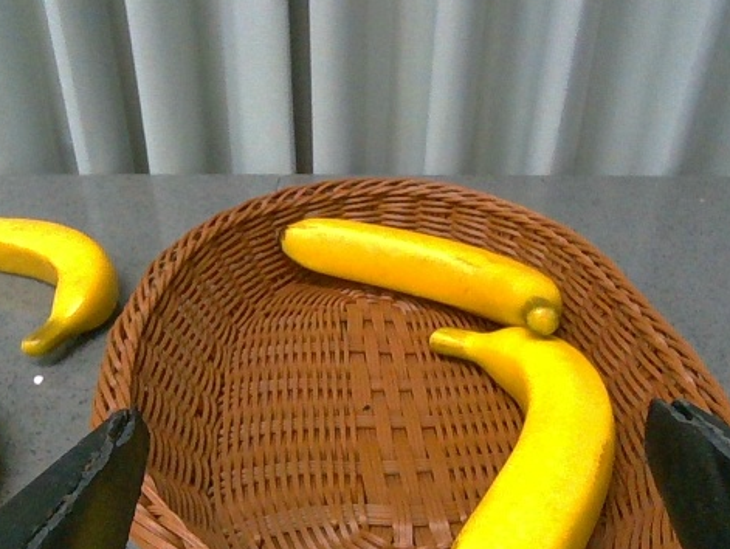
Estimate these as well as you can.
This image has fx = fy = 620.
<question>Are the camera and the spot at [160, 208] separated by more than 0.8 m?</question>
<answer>nope</answer>
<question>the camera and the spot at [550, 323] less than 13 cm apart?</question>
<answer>nope</answer>
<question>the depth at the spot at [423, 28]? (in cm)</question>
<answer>Around 60.6 cm.</answer>
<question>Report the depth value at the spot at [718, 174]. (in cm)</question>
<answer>Somewhere near 70.6 cm.</answer>
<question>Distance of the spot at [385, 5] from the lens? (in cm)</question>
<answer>Approximately 60.0 cm.</answer>
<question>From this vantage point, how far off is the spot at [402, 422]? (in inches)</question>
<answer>Estimated at 12.4 in.</answer>
